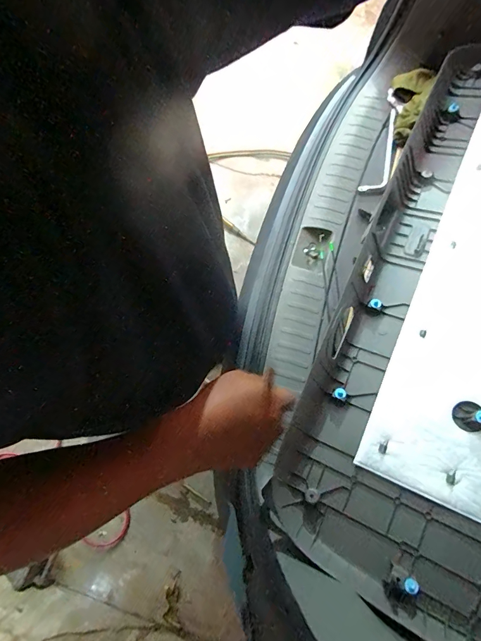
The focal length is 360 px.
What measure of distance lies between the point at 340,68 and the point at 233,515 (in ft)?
6.65

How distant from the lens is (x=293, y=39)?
1.80 metres

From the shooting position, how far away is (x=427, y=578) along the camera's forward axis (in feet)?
1.74

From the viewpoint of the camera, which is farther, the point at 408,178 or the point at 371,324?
the point at 408,178

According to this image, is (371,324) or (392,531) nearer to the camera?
(392,531)

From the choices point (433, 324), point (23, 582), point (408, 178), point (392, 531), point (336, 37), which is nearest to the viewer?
point (392, 531)

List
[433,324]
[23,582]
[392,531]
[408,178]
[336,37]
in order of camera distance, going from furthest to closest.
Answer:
[336,37] > [23,582] > [408,178] > [433,324] > [392,531]

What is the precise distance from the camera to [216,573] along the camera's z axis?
1.21 metres

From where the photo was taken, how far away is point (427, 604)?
1.715ft

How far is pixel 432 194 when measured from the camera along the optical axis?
75.1 cm

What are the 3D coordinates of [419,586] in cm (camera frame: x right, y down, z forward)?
(26.2, 38.9, 52.8)

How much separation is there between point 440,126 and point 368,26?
1.32 metres

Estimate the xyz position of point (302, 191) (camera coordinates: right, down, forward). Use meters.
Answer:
(0.162, -0.335, 0.940)

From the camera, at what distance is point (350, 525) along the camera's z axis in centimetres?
57.2

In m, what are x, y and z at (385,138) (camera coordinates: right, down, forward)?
(0.382, -0.481, 0.955)

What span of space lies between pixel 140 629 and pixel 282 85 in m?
2.40

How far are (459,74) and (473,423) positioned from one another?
83.7 cm

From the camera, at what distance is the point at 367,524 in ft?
1.86

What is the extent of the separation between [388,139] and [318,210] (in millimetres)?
278

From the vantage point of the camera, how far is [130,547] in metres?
1.26

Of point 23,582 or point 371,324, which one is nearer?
point 371,324

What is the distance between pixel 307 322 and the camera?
86.2cm

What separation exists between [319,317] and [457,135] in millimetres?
507
